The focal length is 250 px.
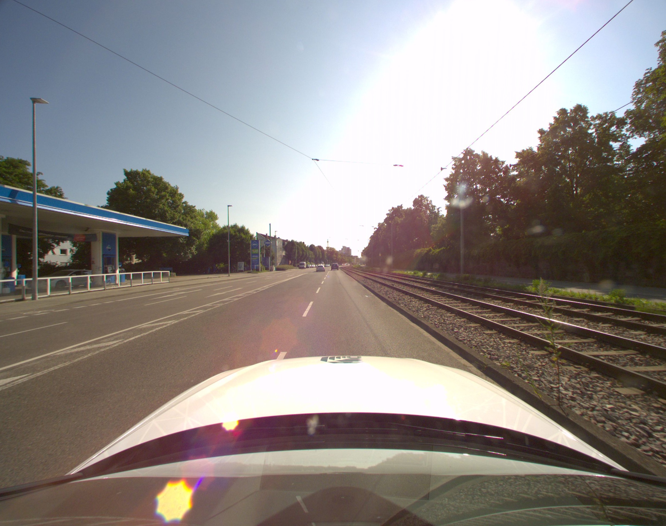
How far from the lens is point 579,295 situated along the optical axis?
9347mm

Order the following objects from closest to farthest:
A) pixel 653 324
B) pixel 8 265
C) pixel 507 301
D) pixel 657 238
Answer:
pixel 653 324 → pixel 507 301 → pixel 657 238 → pixel 8 265

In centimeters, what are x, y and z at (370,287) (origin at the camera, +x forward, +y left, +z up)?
(1461, -193, -150)

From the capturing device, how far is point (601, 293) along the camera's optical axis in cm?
991

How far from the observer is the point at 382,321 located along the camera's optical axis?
664 centimetres

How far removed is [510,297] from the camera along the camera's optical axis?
1076 cm

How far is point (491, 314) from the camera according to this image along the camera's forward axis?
7.37 meters

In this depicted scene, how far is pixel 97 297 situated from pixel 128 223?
755cm

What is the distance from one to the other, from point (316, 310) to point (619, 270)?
51.5ft

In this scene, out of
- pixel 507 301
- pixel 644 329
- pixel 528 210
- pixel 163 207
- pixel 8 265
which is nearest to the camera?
pixel 644 329

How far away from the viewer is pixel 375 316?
23.8ft

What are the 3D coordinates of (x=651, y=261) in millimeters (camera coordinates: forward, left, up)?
(11396, -14380, 15)

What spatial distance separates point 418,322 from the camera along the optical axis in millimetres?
6269

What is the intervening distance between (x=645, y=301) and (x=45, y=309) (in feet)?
72.5

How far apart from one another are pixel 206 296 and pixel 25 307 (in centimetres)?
744

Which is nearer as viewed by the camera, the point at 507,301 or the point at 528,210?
the point at 507,301

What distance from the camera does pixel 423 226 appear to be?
2193 inches

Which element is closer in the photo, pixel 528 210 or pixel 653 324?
pixel 653 324

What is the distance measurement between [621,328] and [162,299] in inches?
657

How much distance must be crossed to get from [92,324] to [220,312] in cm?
321

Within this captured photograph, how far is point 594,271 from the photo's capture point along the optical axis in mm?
13903

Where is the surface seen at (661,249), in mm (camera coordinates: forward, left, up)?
(10895, -14156, 534)

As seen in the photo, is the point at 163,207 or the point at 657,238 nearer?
the point at 657,238
